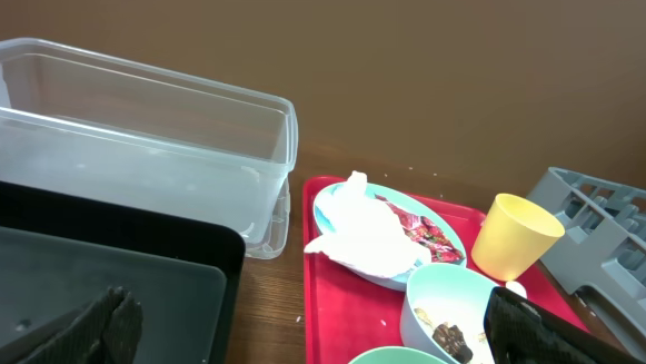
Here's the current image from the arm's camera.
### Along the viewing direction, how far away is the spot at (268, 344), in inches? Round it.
roughly 11 in

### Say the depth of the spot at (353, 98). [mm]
roughly 596 mm

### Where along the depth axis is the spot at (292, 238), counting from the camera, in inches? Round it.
roughly 15 in

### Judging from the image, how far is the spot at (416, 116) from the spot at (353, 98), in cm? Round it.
roughly 12 cm

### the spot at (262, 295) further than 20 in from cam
no

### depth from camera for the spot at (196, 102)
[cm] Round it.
roughly 43 cm

